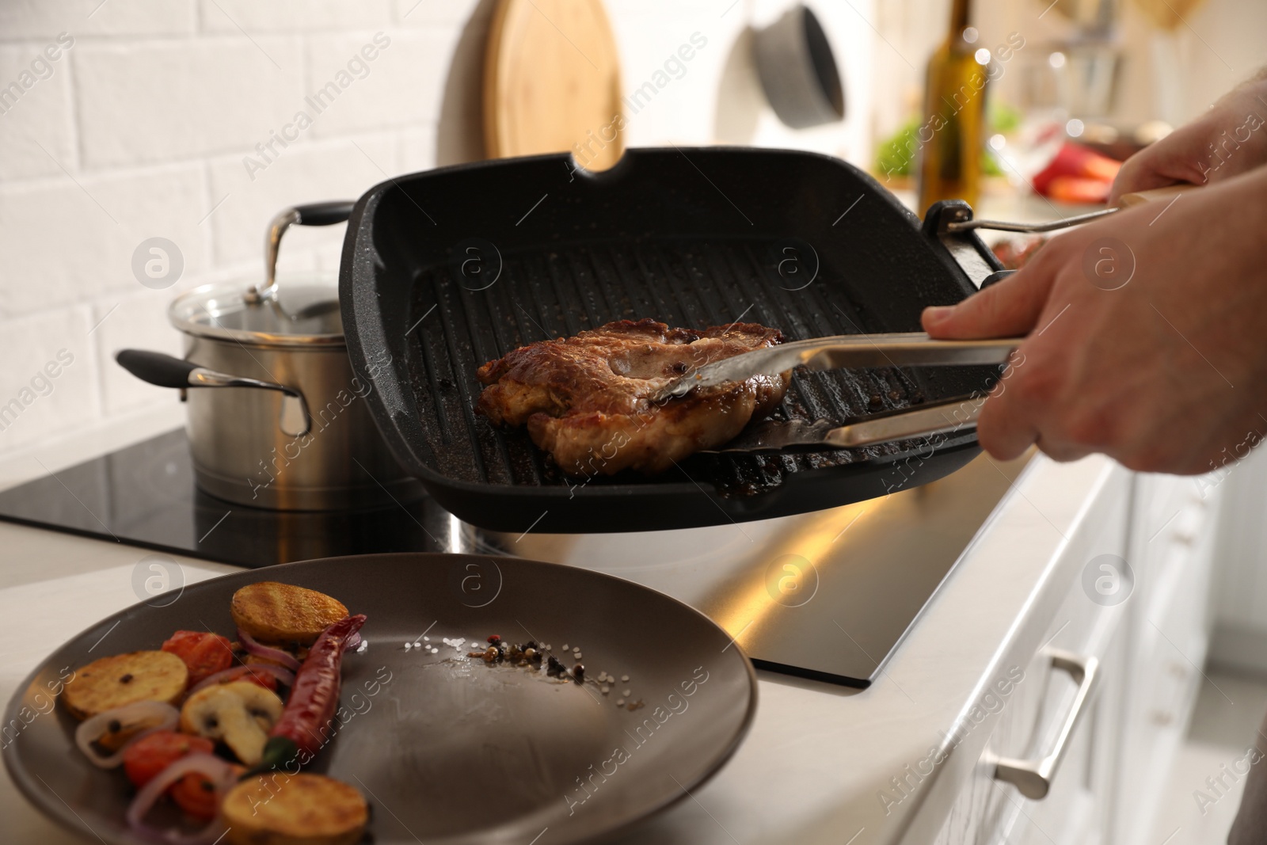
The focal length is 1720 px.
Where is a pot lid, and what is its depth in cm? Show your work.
Position in the image: (263, 314)
Endpoints: (168, 310), (341, 318)
Size in the image = √((341 - 168)² + (318 - 310)²) = 173 px
True size ≈ 9.4 cm
Depth = focal length · true size / size in the image = 1720 · 9.4 / 173 = 93.5 cm
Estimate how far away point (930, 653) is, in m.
0.784
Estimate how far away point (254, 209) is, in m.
1.123
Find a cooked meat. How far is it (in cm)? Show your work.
Position in the image: (618, 390)
Endpoints: (477, 405), (785, 382)
Size in the image = √((785 - 477)² + (405 - 382)²) = 309 px
True size ≈ 14.6 cm
Depth = focal length · true size / size in the image = 1720 · 14.6 / 309 = 81.3 cm
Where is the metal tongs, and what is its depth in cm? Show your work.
Position in the image: (849, 360)
Endpoints: (654, 401), (1006, 360)
Size in the image = √((1006 - 654)² + (401 - 360)²) = 354 px
True size ≈ 14.8 cm
Depth = focal length · true size / size in the image = 1720 · 14.8 / 354 = 71.9 cm
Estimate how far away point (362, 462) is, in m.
0.907
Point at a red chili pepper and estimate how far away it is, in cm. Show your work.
Position in the image: (310, 699)
Endpoints: (276, 766), (350, 616)
Size in the image = √((350 - 276)² + (766 - 616)²) = 167 px
True size ≈ 6.6 cm
Depth = focal length · true size / size in the image = 1720 · 6.6 / 167 = 68.0 cm
